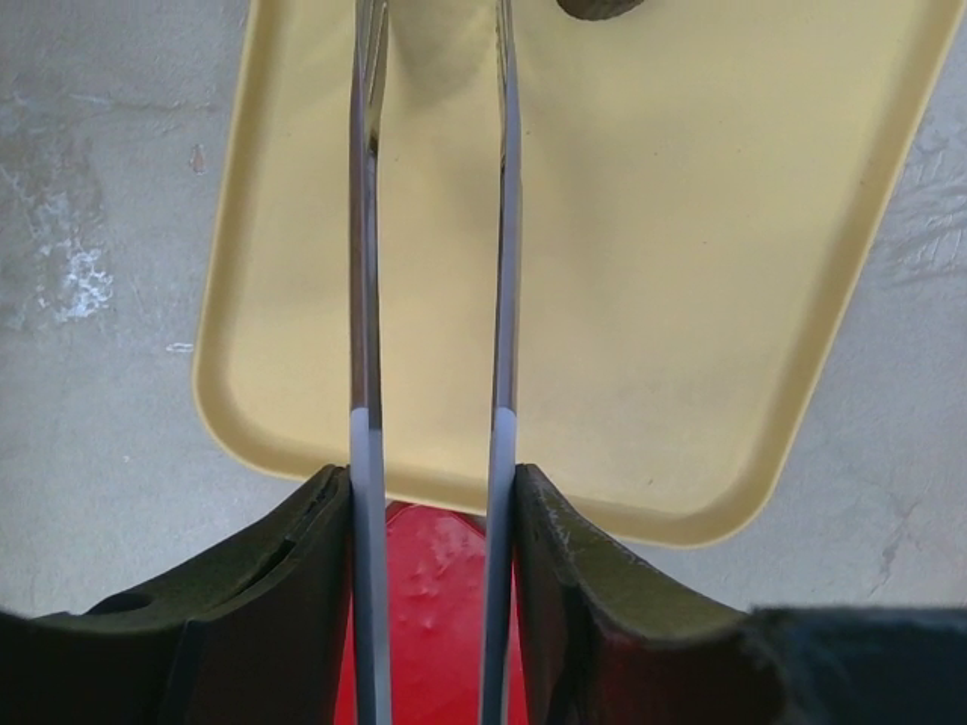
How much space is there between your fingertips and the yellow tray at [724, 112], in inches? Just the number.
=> 6.6
